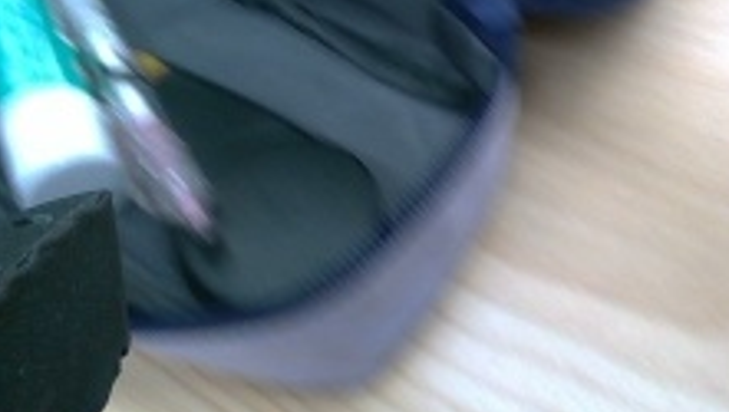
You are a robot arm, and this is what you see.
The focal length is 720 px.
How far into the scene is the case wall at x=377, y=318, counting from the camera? Around 153 mm.
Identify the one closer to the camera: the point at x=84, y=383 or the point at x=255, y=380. The point at x=84, y=383.
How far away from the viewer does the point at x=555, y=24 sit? Around 218 mm.
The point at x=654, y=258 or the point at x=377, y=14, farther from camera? The point at x=377, y=14.
